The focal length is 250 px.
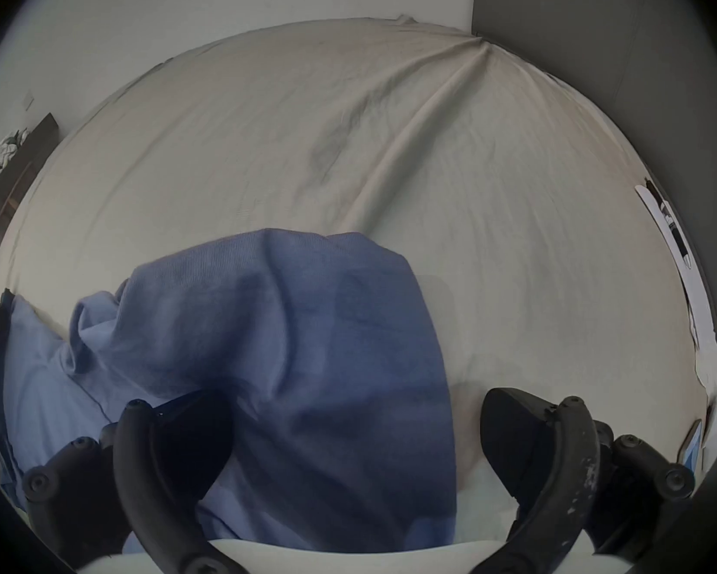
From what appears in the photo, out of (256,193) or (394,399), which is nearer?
(394,399)

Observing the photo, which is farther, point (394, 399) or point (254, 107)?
point (254, 107)

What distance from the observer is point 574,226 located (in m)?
0.12

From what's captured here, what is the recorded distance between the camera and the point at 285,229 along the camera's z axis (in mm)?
114

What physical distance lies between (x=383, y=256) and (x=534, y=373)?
0.282 feet

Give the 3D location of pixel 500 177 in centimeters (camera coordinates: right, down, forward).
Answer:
(9.2, -7.0, 13.1)

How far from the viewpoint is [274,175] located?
13.1cm

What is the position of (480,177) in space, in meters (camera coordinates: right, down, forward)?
(0.076, -0.067, 0.130)

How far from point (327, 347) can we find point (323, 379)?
13 millimetres

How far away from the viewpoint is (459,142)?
14.5cm

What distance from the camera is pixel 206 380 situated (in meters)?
0.07

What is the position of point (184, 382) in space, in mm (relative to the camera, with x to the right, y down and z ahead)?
(-63, 35, 70)

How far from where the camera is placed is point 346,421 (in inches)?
2.71

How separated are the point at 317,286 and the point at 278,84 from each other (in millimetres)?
254

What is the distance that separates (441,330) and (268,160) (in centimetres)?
14.2

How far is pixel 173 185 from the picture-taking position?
0.13 metres

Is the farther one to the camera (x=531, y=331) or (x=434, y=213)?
(x=434, y=213)

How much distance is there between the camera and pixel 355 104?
0.547ft

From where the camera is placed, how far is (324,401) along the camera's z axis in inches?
2.79

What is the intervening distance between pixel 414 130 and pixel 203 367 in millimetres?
185

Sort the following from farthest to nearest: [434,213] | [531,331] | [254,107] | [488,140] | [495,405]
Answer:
[254,107], [488,140], [434,213], [531,331], [495,405]

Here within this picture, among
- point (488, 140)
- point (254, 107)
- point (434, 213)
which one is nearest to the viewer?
point (434, 213)

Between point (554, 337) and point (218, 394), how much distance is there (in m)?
0.14
